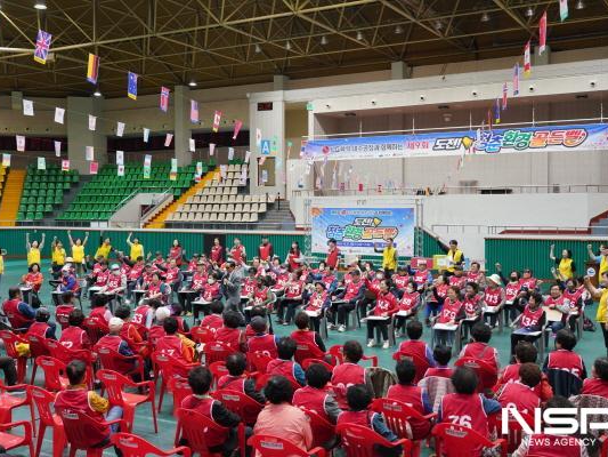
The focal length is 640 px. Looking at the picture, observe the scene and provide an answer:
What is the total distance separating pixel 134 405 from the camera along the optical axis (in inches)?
280

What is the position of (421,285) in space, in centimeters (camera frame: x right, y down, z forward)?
(288, 139, 1566)

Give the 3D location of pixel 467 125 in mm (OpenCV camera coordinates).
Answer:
(8153, -5161, 31941)

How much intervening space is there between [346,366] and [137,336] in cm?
377

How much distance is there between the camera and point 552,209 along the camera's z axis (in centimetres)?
2405

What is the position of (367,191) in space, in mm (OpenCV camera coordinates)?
(3183, -1848, 31789)

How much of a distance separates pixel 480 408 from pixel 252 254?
22926mm

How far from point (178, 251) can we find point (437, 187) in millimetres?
14377

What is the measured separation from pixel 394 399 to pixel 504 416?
1.02 metres

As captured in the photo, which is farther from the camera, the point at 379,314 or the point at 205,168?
the point at 205,168

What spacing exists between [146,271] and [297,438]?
41.1 ft

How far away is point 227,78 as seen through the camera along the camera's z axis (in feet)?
127

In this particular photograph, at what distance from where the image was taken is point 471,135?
82.4ft

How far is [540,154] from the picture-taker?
28782mm

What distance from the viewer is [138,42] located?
109ft

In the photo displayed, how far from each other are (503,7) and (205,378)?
23.1 meters

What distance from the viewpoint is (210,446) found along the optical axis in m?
5.87

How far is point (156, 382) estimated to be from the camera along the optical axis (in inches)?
397

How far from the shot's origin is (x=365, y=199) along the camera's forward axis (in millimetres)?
25531

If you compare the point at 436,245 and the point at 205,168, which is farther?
the point at 205,168

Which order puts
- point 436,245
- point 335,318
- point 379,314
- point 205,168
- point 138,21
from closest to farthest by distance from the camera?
point 379,314 < point 335,318 < point 436,245 < point 138,21 < point 205,168

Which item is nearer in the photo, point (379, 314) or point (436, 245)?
point (379, 314)

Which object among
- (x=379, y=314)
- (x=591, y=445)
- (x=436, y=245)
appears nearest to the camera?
(x=591, y=445)
